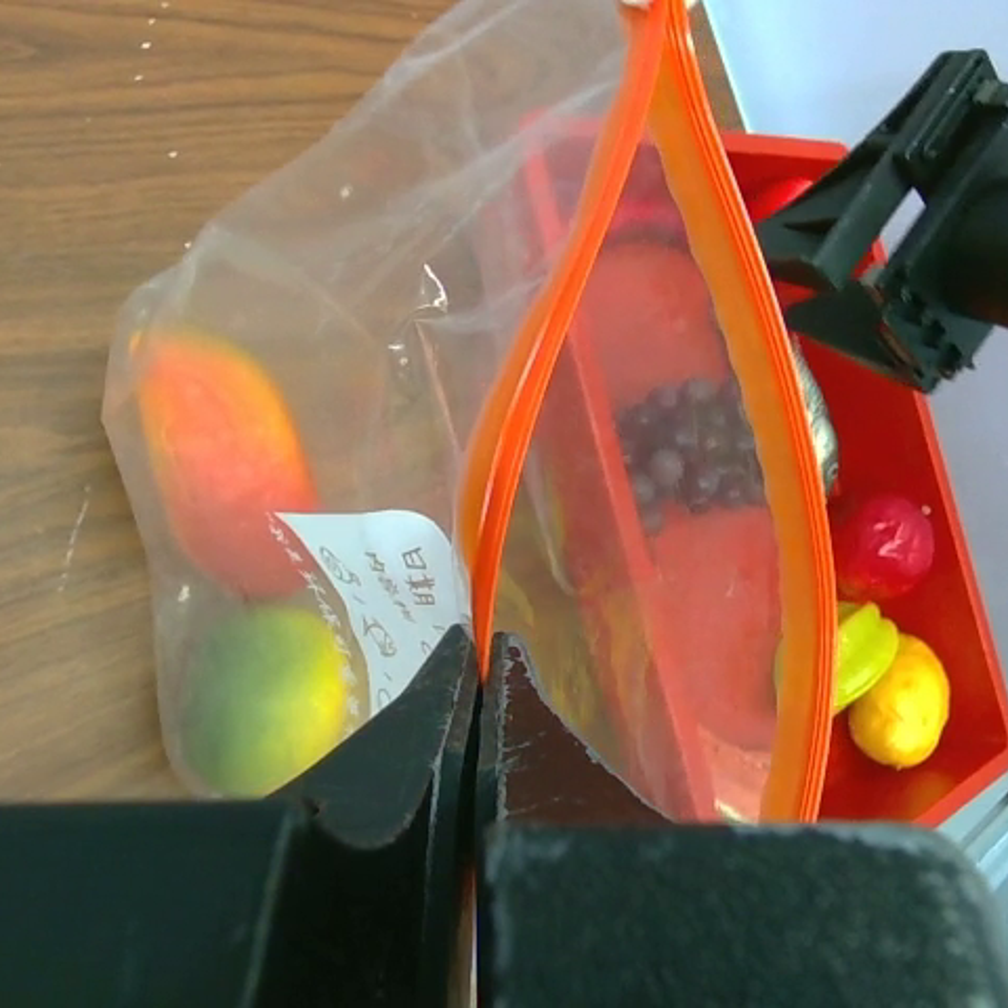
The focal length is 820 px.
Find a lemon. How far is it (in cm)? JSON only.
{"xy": [899, 719], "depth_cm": 52.6}
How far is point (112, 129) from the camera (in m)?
0.37
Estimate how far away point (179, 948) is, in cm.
3.0
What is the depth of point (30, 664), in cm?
31.9
